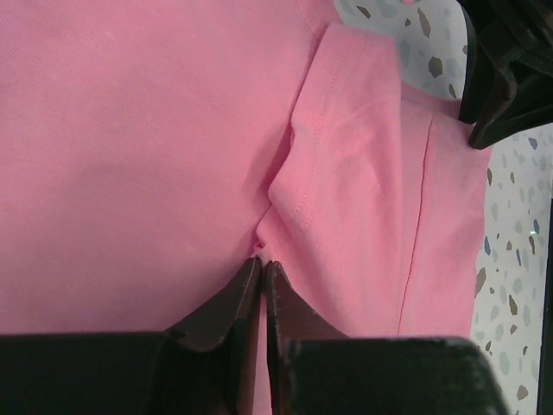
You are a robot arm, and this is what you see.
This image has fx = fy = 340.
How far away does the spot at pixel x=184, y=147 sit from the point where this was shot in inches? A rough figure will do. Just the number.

5

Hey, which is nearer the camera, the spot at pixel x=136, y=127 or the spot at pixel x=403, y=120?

spot at pixel x=136, y=127

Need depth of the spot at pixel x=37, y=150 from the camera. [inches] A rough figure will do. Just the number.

4

